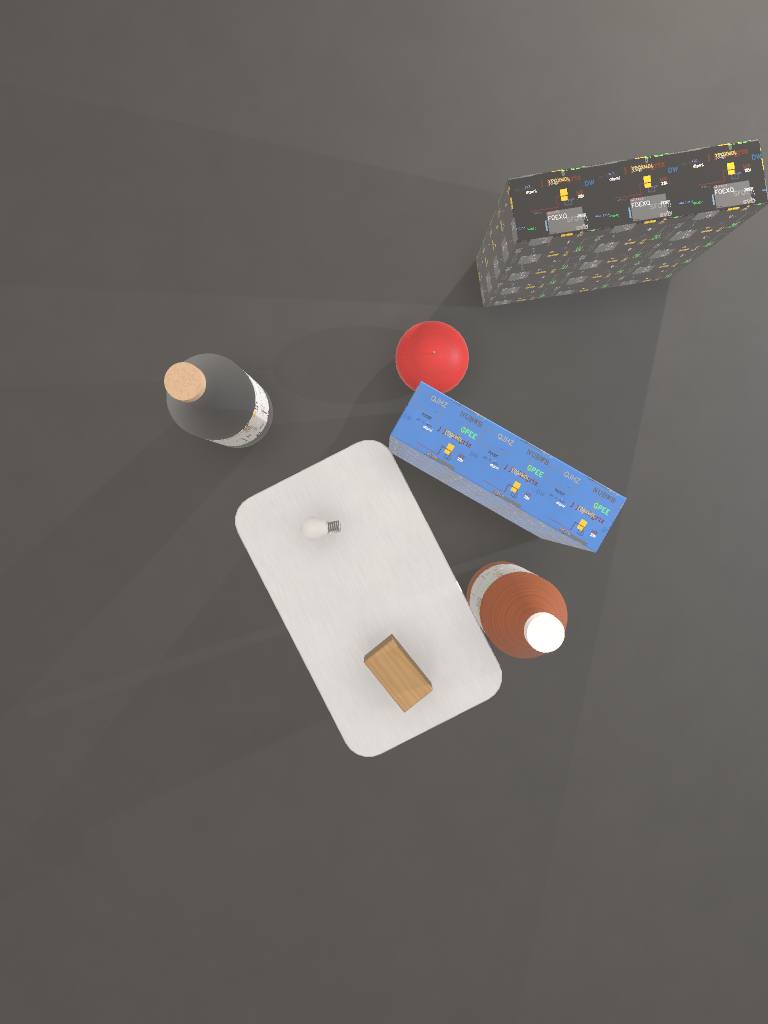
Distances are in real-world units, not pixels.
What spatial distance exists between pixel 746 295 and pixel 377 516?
1.612ft

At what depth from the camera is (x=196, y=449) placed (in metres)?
1.102

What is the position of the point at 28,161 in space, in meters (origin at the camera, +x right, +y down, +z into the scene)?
(-0.383, -0.378, 1.097)

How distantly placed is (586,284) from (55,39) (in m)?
0.627

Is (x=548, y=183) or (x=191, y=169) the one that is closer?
(x=548, y=183)

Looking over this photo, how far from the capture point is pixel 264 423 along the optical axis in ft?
3.442

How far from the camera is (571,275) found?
995 millimetres

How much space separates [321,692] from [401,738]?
8.5 cm

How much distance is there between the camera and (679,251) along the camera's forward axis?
960mm

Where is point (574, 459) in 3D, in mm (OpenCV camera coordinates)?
(206, -57, 1102)

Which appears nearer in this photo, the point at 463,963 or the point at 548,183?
the point at 548,183

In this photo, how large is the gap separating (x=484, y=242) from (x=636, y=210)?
220 millimetres

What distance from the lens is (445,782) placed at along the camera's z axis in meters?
1.108

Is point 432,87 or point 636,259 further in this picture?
point 432,87

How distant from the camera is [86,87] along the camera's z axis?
1.096m

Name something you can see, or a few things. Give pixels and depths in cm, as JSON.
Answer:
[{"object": "box", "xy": [616, 221], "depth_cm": 81.9}, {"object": "block", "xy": [398, 673], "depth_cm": 90.1}]

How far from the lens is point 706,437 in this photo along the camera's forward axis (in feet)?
3.616

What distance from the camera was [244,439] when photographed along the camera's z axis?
102.1 centimetres
